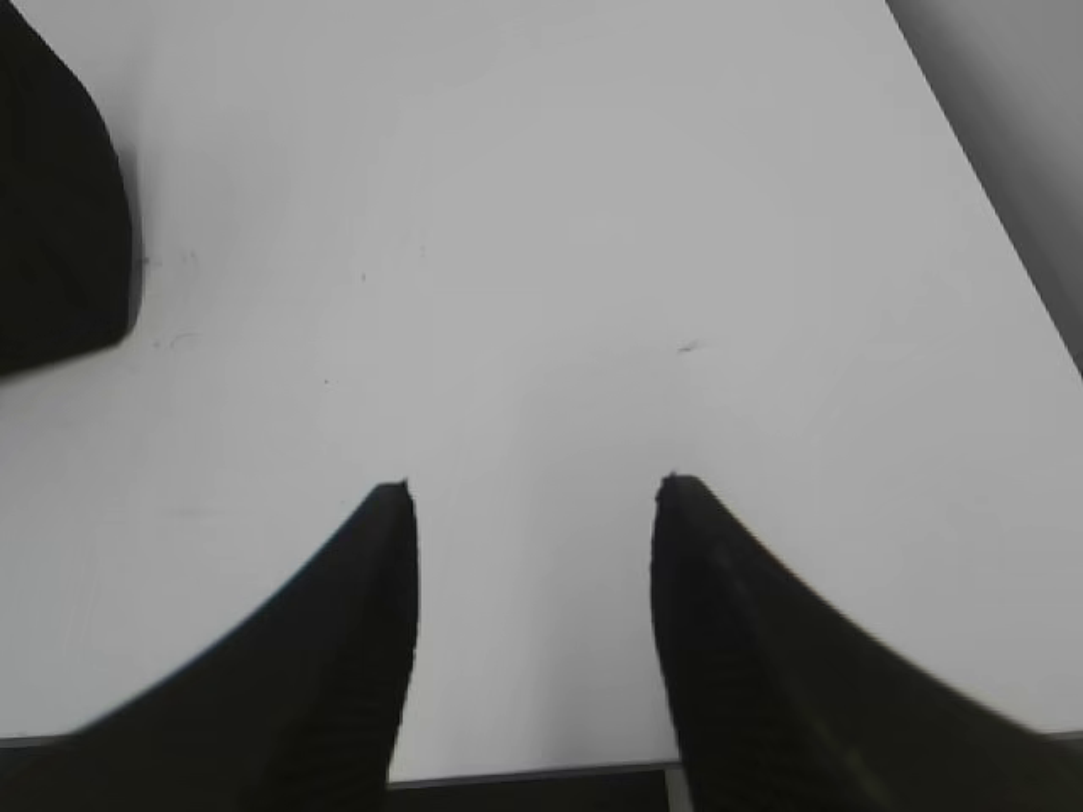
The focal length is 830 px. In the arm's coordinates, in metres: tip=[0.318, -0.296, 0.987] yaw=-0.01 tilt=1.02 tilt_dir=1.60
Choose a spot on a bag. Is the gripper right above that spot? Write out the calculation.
Bag: at (51, 222)
Spot straight below the gripper: (561, 777)
Gap right in the image ~ -0.213 m
Gap up in the image ~ 0.214 m
Image right, in the arm's axes = (cos(yaw), sin(yaw)) = (cos(-0.01), sin(-0.01)) = (1.000, -0.010)
Image up, in the arm's axes = (-sin(yaw), cos(yaw)) = (0.010, 1.000)
Move = gap right * image right + gap up * image up = -0.213 * (1.000, -0.010) + 0.214 * (0.010, 1.000) = (-0.211, 0.216) m
Goal = tip + move = (0.318, -0.296) + (-0.211, 0.216) = (0.107, -0.080) m
Distance to move = sqrt((-0.211)**2 + 0.216**2) = 0.302 m
Lined up (within 0.02 m)? 0.302 >= 0.02, so no
